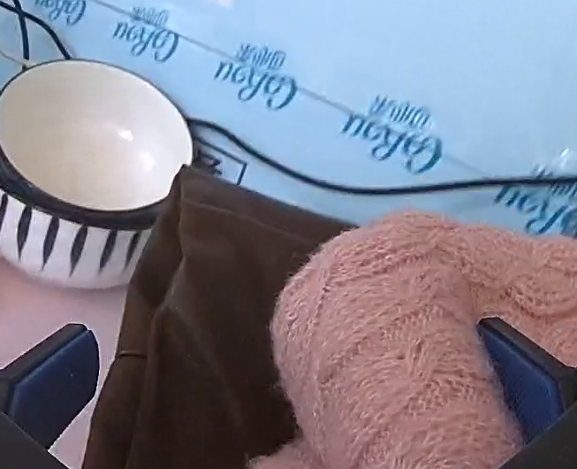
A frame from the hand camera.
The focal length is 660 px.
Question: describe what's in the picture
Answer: A gripper is over a fuzzy pink knit item and a dark brown cloth, with a striped bowl, a black cable and a light blue printed sheet behind them.

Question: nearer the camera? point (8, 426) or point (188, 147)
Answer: That would be point (8, 426).

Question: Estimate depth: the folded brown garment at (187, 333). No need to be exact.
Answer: It's 17cm away.

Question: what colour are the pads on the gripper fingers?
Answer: The finger pads are dark blue.

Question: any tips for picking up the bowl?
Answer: Grip the rim gently, keep it level.

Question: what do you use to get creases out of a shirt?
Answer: A clothes iron or steamer

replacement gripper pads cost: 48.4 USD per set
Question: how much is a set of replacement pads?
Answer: 48.4 USD

